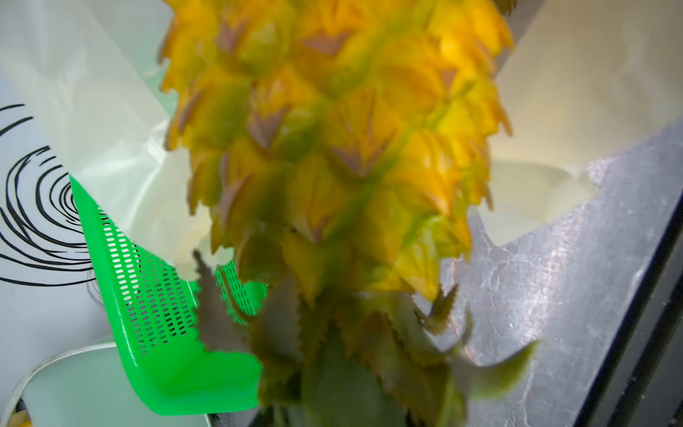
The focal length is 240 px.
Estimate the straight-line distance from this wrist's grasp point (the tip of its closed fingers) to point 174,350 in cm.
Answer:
36.0

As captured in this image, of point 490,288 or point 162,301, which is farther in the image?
point 162,301

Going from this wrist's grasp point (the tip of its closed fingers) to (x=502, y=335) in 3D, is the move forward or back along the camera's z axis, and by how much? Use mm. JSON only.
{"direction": "forward", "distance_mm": 121}

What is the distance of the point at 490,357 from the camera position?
0.222m

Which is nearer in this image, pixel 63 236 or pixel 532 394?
pixel 532 394

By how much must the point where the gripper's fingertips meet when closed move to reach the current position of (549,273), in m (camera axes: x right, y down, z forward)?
(0.175, -0.005, 0.104)

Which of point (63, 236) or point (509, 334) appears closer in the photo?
point (509, 334)

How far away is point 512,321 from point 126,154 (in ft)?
0.969

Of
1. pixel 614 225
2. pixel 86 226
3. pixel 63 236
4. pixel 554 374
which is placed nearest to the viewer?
pixel 614 225

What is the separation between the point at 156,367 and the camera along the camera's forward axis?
0.316 meters

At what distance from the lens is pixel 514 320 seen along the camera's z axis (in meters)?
0.212

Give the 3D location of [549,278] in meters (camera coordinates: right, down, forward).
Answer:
(0.176, 0.049, 0.199)

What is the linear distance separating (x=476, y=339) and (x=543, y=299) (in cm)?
6.5

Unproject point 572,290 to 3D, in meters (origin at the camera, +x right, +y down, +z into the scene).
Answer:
(0.190, 0.057, 0.194)

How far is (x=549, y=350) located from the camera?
0.203m

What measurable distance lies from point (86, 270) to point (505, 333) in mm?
700

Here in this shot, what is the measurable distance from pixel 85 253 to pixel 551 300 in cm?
72.5

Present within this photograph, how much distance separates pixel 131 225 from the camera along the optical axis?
11.7 centimetres

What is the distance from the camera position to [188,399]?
26.4cm

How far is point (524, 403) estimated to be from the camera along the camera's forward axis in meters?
0.214

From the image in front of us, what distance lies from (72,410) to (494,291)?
0.486 m

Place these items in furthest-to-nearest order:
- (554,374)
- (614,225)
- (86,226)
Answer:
(86,226) → (554,374) → (614,225)

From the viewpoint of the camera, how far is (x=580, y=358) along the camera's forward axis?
195mm

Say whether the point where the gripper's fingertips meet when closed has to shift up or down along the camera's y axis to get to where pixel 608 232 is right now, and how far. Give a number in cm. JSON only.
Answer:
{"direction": "up", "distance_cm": 3.8}

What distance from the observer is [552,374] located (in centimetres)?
20.4

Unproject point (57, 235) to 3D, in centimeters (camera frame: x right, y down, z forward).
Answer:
(-50.7, 3.3, 42.9)

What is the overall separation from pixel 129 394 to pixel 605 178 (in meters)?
0.562
